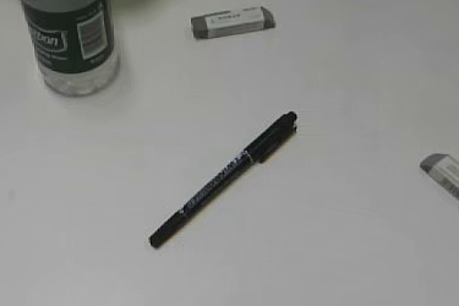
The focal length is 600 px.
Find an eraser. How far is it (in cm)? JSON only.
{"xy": [249, 20], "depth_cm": 45.5}
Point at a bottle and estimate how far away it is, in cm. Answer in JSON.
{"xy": [66, 7], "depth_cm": 37.1}
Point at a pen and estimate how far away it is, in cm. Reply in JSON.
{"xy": [282, 130], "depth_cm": 40.6}
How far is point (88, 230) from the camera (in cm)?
38.5
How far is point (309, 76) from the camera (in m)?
0.44
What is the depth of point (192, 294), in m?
0.36
